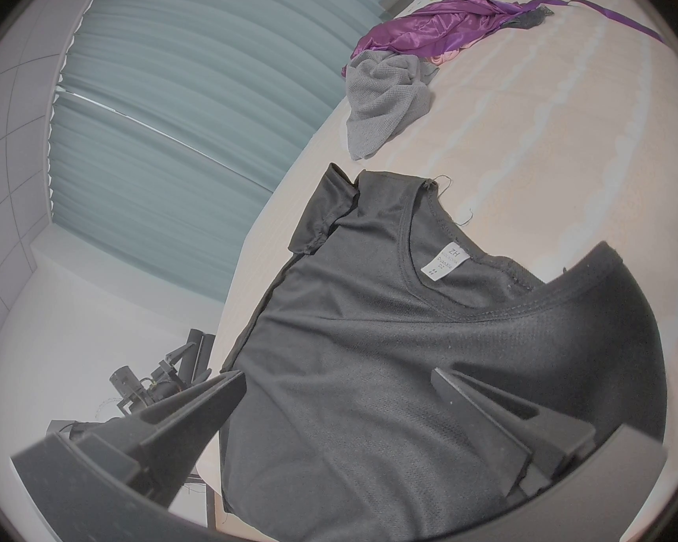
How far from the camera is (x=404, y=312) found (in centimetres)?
15.0

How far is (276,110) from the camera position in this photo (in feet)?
3.740

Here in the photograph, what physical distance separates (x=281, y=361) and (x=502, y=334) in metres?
0.255

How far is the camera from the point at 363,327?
0.174 m

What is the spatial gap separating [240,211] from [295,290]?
163.0cm

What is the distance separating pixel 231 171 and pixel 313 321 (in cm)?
163.3

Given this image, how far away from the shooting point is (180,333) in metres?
1.878

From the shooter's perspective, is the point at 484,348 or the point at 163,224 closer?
the point at 484,348

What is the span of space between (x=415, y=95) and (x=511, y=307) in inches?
11.36

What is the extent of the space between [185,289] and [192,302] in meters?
0.205

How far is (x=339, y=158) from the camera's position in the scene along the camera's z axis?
0.430 meters

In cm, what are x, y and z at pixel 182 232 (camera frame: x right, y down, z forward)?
(-151.1, -37.9, 165.9)

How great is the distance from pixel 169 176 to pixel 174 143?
29.1 centimetres

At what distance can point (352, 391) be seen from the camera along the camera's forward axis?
0.503 feet

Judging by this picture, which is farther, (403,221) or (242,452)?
(242,452)

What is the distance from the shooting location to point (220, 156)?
4.192ft

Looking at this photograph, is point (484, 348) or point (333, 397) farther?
point (333, 397)

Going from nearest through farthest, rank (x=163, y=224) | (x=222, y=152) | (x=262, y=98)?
(x=262, y=98) < (x=222, y=152) < (x=163, y=224)

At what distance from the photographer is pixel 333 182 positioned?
27.2cm

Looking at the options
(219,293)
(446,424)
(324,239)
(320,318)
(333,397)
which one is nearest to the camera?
(446,424)

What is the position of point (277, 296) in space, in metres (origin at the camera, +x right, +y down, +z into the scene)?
(-0.115, 0.047, 0.368)

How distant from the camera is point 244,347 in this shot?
16.23 inches

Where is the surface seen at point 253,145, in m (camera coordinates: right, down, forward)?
(-0.615, -0.915, 1.281)
